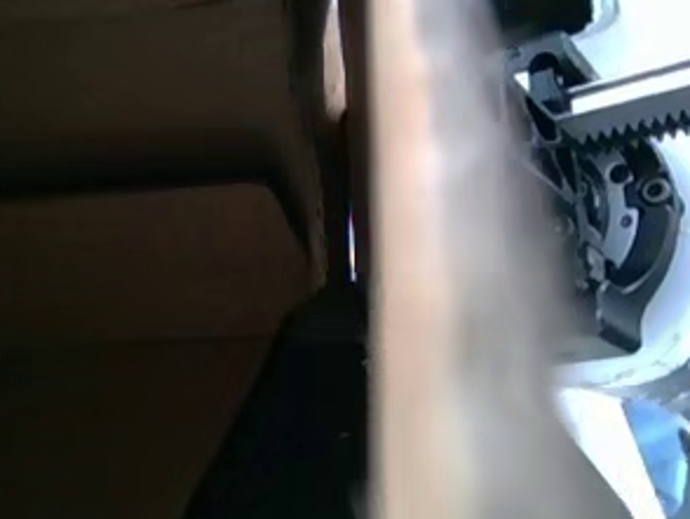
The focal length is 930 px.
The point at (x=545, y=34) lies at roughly 8 in from the camera.
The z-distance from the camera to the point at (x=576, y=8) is 7 in.
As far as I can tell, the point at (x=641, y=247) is 9 in from the camera.
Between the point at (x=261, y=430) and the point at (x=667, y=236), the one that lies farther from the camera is the point at (x=667, y=236).
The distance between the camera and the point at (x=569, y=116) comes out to 8 in.
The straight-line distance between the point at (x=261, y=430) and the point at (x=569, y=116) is 5 in.
